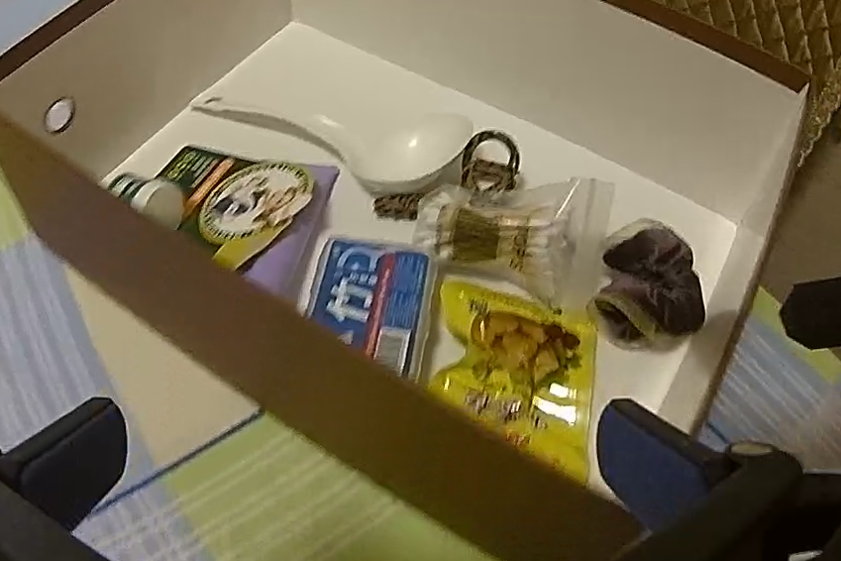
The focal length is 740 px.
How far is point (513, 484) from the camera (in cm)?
21.7
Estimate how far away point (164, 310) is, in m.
0.327
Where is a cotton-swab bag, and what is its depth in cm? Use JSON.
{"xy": [504, 225], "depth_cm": 34.4}
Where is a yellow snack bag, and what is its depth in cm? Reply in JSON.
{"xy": [515, 359], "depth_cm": 32.8}
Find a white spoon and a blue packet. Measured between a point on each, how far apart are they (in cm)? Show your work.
White spoon: pixel (376, 136), depth ≈ 44.7 cm
Blue packet: pixel (370, 289), depth ≈ 34.1 cm
Difference in the image plane ≈ 8.4 cm
Depth difference = 44.7 − 34.1 = 10.6 cm
Straight-line distance = √(difference in the image plane² + depth difference²) = √(8.4² + 10.6²) = 13.5 cm
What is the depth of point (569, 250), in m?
0.347
